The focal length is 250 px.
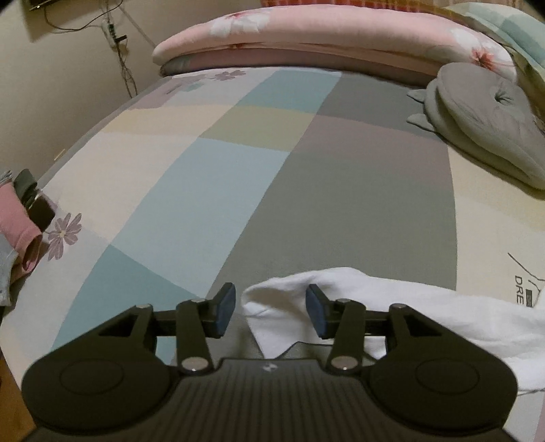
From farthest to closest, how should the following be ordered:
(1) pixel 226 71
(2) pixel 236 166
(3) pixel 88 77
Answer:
(3) pixel 88 77
(1) pixel 226 71
(2) pixel 236 166

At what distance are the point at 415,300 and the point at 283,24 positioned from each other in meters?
0.654

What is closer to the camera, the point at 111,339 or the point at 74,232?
the point at 111,339

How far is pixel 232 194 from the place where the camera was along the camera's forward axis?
291 millimetres

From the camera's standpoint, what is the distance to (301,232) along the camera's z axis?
248mm

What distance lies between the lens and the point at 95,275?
0.792ft

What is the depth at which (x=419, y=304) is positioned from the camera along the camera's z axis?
0.561 ft

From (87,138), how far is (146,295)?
1.841 feet

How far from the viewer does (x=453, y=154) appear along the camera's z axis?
11.89 inches

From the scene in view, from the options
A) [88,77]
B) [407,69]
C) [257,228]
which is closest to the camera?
[257,228]

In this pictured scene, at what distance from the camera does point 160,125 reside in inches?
17.63

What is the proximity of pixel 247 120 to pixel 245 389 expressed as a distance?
415 mm

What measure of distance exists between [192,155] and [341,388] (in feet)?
1.197

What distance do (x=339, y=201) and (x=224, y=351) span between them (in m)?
0.188

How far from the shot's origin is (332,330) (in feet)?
0.323

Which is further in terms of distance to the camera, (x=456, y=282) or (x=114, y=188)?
(x=114, y=188)

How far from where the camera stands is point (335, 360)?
0.061 meters

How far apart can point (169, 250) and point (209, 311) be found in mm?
169

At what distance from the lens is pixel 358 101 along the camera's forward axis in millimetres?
418

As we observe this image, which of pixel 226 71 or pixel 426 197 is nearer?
pixel 426 197

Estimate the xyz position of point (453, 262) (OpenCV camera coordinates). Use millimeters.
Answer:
(181, 33, 203)

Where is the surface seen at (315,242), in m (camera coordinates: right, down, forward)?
(0.042, 0.012, 0.238)

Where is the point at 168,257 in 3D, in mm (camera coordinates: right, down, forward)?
(-106, 29, 246)
